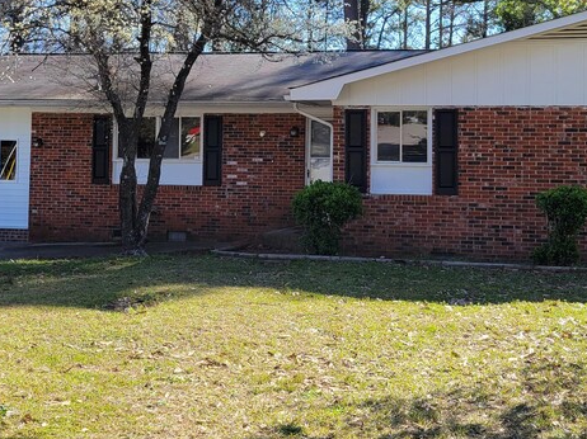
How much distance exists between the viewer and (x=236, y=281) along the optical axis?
11199 mm

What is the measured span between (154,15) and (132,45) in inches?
28.3

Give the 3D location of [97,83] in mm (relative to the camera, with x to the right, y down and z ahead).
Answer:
(-3554, -2487, 14849)

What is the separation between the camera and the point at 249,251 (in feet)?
47.3

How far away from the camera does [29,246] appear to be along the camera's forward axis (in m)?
16.5

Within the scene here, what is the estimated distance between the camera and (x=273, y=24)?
44.5ft

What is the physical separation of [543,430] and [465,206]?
8.94 metres

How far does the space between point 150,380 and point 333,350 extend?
1689mm

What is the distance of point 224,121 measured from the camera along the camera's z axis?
54.1 feet

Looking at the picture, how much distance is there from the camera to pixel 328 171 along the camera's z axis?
53.3ft

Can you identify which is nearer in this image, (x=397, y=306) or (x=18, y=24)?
(x=397, y=306)

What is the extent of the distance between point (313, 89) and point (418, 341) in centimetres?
728

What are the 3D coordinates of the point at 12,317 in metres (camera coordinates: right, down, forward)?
(-2.84, 0.98, 8.57)

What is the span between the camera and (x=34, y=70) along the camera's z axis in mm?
17779

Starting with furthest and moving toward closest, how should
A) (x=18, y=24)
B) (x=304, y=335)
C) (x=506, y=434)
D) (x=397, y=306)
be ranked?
(x=18, y=24) → (x=397, y=306) → (x=304, y=335) → (x=506, y=434)

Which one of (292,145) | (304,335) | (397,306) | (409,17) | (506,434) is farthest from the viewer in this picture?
(409,17)

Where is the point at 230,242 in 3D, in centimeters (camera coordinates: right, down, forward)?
(-121, 44, 1616)

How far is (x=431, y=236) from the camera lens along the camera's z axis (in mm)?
14107

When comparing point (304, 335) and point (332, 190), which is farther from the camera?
point (332, 190)

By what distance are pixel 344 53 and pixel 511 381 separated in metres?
13.2

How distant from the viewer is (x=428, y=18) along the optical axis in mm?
30126

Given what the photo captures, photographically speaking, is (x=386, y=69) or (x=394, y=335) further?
(x=386, y=69)

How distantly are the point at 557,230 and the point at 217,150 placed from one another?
7.01 metres
